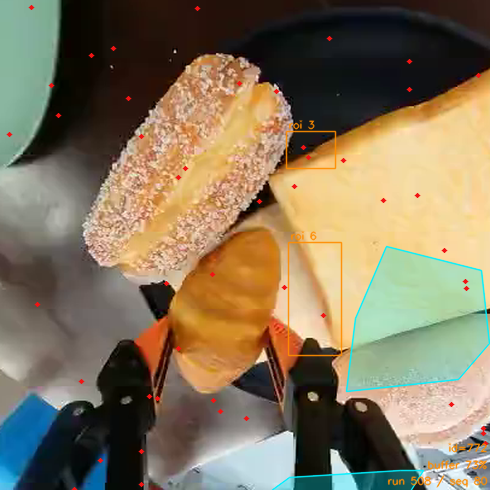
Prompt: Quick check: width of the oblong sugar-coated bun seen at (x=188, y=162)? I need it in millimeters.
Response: 58 mm

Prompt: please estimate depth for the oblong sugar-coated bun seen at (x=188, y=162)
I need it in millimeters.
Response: 121 mm

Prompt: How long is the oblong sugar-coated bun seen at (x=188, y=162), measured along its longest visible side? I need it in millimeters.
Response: 114 mm

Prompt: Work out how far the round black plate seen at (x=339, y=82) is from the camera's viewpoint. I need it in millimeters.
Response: 140 mm

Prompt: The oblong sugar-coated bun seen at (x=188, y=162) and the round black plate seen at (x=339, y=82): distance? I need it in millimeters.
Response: 87 mm

